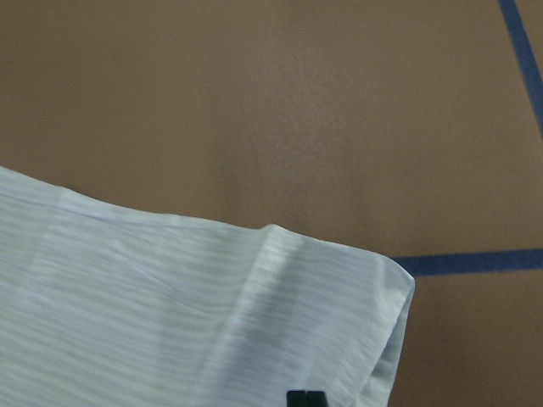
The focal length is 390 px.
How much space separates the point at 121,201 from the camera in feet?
0.723

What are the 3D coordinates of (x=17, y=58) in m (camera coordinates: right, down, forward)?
(-0.173, -0.097, 0.264)

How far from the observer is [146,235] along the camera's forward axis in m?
0.212

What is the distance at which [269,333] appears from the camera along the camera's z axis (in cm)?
18.9

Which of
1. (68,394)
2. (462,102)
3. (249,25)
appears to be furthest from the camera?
(249,25)

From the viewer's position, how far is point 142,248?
209mm

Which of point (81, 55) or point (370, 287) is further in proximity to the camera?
point (81, 55)

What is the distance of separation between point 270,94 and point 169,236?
10.3 cm

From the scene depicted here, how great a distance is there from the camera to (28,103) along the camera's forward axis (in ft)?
0.821

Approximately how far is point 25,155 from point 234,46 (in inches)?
5.70

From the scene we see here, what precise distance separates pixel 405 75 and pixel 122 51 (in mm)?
181

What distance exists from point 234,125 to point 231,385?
0.458ft

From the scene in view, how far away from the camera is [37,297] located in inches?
8.08

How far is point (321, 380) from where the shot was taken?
178 millimetres

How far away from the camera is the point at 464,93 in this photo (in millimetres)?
224

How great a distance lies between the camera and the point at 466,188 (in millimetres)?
205

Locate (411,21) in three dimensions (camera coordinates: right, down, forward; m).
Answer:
(0.087, -0.113, 0.245)

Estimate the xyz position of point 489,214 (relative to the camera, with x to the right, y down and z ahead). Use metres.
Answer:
(0.110, 0.006, 0.199)

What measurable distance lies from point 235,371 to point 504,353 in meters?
0.123

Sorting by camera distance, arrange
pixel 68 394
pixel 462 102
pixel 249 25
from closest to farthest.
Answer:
pixel 68 394 → pixel 462 102 → pixel 249 25

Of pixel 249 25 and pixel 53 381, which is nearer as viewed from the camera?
pixel 53 381

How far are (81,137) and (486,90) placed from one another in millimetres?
239

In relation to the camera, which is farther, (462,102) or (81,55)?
(81,55)
